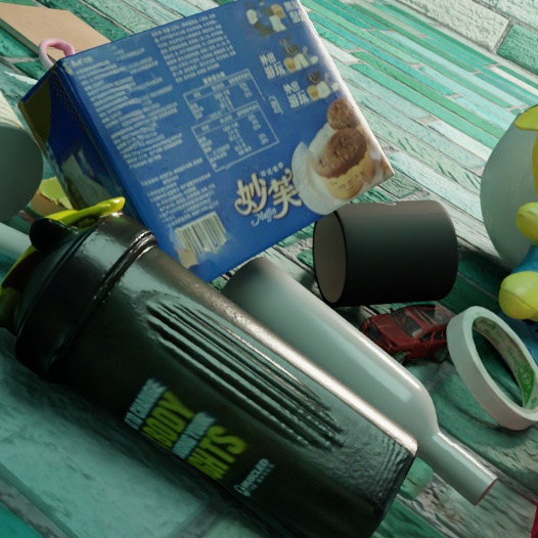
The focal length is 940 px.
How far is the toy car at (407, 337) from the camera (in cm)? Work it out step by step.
Edge pixels: (361, 323), (454, 314)
True span ≈ 7.0 cm
Apparent span = √((454 - 361)² + (323 - 314)²) = 93 px
Depth = focal length × true span / apparent span = 940 × 7.0 / 93 = 70.8 cm
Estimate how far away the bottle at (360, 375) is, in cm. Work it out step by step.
Edge pixels: (238, 267), (493, 481)
True span ≈ 20.5 cm
Apparent span = √((493 - 238)² + (481 - 267)²) = 333 px
Depth = focal length × true span / apparent span = 940 × 20.5 / 333 = 57.9 cm
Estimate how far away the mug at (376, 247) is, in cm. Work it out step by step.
Edge pixels: (312, 253), (458, 253)
True span ≈ 11.4 cm
Apparent span = 458 - 312 = 146 px
Depth = focal length × true span / apparent span = 940 × 11.4 / 146 = 73.4 cm
